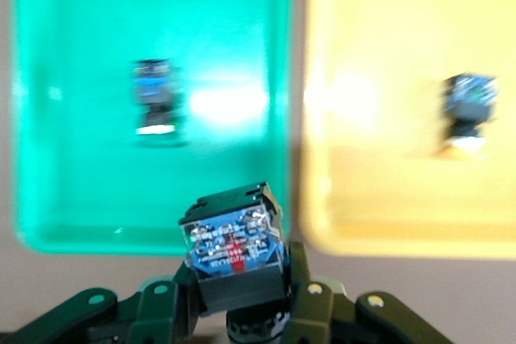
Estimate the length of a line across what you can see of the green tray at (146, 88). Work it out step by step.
True span ~ 25.4 cm
Edge pixels: (13, 88), (287, 88)
Apparent span = 287 - 13 = 274 px
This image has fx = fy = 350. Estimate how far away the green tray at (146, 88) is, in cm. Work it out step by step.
Depth = focal length * true span / apparent span = 350 * 25.4 / 274 = 32.4 cm
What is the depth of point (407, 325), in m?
0.10
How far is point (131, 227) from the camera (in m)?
0.34
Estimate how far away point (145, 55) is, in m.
0.34
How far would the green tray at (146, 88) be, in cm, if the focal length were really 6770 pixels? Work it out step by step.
Depth = focal length * true span / apparent span = 6770 * 25.4 / 274 = 627.6 cm
